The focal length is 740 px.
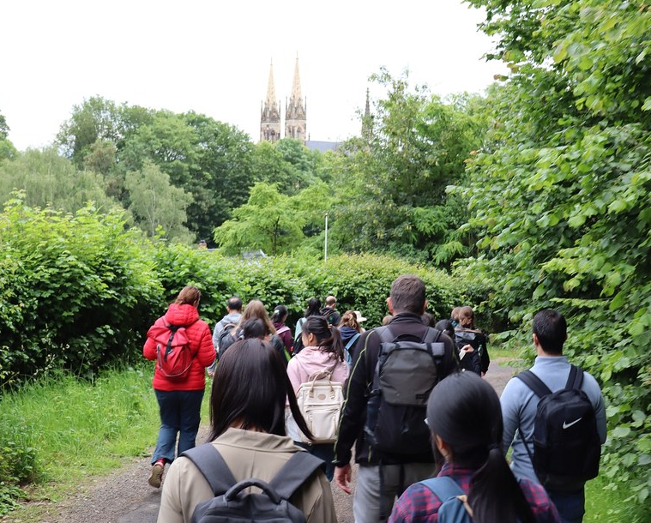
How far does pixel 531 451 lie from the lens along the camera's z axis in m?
4.21

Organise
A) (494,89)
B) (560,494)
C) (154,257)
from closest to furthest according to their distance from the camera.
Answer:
(560,494)
(494,89)
(154,257)

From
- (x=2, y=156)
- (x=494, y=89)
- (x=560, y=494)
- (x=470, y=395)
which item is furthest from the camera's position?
(x=2, y=156)

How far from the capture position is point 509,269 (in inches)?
368

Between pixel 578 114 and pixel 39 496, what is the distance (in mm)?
7509

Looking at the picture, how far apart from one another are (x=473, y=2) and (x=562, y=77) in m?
3.04

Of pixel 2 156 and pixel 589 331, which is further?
pixel 2 156

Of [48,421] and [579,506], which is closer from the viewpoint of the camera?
[579,506]

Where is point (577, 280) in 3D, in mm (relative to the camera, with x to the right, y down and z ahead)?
(2117, 162, 6216)

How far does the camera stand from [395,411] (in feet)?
14.2

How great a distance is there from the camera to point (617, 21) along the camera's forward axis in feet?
16.0

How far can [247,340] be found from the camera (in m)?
2.85

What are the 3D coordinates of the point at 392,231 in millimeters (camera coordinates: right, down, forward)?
(3583, -1585, 39656)

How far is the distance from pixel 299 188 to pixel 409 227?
133 feet

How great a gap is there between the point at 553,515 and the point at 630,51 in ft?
13.6

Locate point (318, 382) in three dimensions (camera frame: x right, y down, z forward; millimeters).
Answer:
(-59, 1039, 6342)

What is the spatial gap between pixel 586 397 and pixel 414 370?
0.96 metres

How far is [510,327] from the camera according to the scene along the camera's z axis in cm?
3031

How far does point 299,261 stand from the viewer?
22.7 m

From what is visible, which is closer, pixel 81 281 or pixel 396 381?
pixel 396 381

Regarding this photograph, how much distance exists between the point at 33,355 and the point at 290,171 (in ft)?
226

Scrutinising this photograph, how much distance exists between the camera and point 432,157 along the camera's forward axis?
127 ft

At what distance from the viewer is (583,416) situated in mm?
4069
